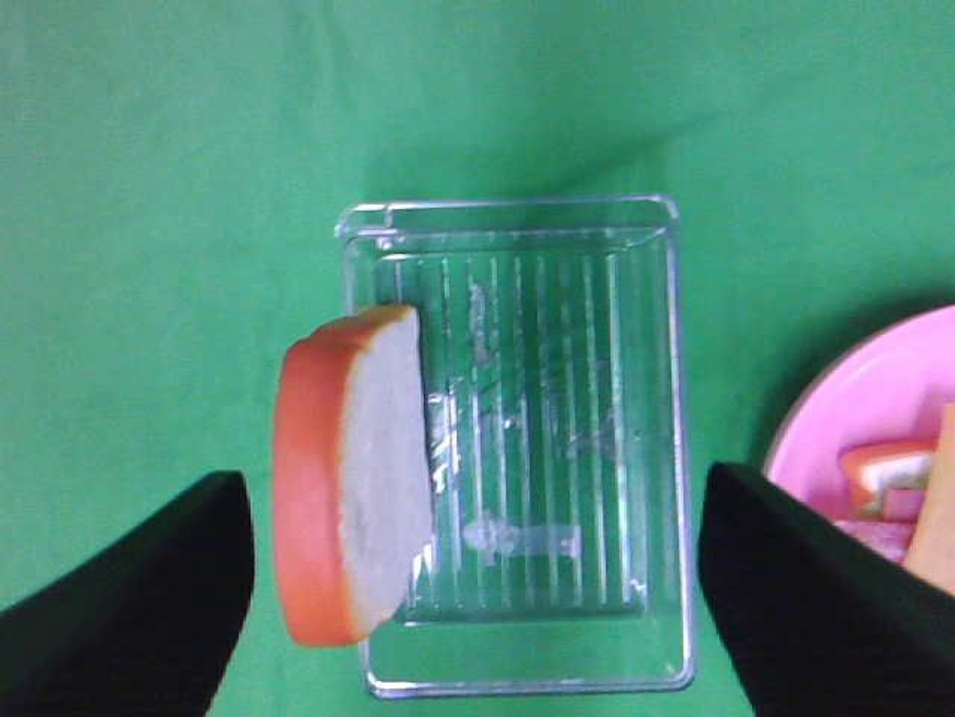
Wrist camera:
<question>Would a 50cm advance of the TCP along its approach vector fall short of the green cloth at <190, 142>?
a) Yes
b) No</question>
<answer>b</answer>
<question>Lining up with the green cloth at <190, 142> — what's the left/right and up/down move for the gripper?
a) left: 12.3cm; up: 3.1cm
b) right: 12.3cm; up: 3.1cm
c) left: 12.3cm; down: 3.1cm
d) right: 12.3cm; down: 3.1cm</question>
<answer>a</answer>
